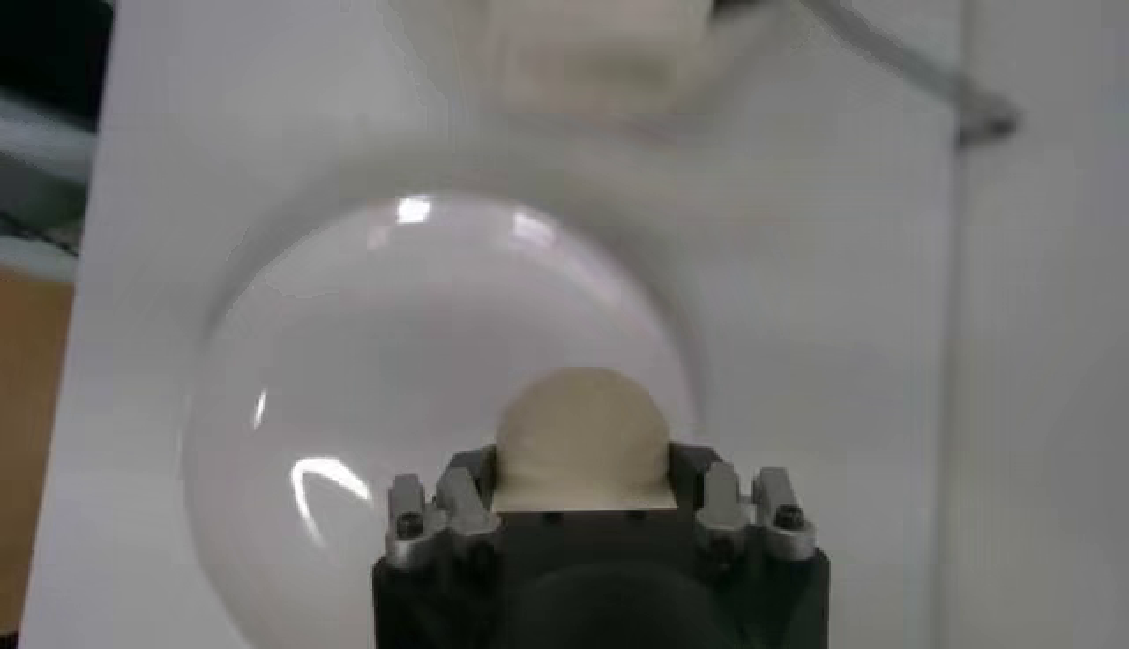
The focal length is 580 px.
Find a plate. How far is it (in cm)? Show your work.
Location: (355, 381)
Opposite edges: (195, 536), (611, 259)
Apparent size = sqrt((611 - 195)^2 + (536 - 259)^2) = 500 px
Physical size: about 30.3 cm
Depth = focal length * physical size / apparent size = 580 * 30.3 / 500 = 35.1 cm
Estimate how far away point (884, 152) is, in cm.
42.8
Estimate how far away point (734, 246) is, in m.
0.411
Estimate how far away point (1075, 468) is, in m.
0.330
